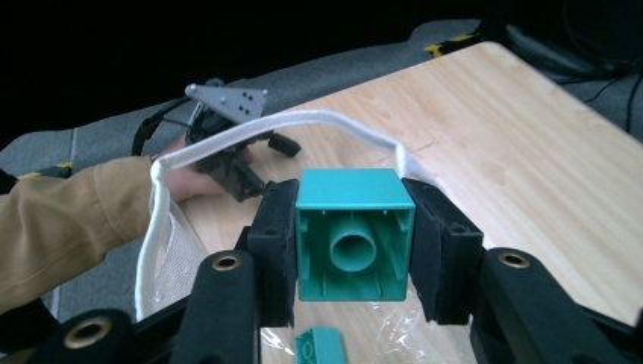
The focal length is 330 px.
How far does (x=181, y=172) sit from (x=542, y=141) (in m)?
0.447

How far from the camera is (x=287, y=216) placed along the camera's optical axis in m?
0.079

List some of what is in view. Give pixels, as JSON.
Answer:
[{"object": "teal building block", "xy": [354, 232]}]

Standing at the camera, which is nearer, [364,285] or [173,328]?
[173,328]

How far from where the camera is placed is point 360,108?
489 mm

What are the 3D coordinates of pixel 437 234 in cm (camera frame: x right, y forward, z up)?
(2.6, 7.3, -1.2)

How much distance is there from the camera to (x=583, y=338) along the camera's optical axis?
0.048 m

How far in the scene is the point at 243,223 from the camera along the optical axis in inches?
15.41

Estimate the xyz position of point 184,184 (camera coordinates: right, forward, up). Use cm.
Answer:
(-15.6, 37.7, -0.3)

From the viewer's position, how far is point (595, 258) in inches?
12.92

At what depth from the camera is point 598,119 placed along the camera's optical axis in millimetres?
432

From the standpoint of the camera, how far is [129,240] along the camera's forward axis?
0.379 metres

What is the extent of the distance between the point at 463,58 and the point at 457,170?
23.4 centimetres

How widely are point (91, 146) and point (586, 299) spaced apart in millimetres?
1665

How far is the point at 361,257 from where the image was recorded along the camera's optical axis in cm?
9.0

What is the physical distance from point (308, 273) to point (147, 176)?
33.9cm

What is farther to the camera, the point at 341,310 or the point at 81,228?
the point at 81,228

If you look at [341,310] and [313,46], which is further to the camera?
[313,46]
